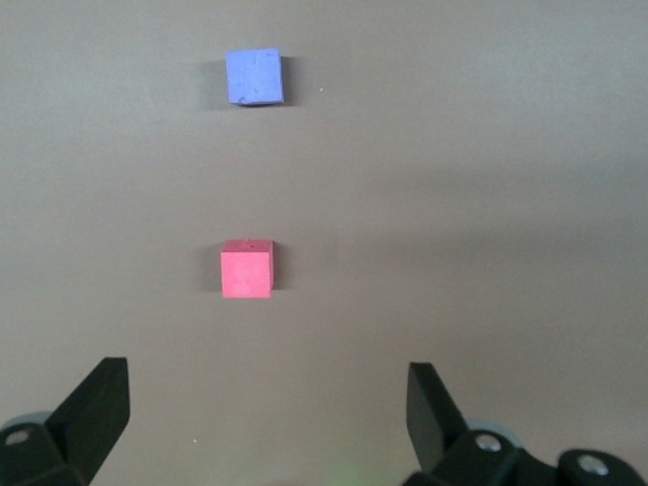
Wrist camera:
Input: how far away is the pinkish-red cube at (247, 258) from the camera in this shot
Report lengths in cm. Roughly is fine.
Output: Around 58 cm
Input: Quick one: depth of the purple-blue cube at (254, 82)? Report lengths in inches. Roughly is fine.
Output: Around 21 in
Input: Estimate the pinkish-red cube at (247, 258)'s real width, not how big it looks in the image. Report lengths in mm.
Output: Around 64 mm
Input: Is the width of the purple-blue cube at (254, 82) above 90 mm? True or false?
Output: False
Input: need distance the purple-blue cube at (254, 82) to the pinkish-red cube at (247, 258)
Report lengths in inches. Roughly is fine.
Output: Around 8 in
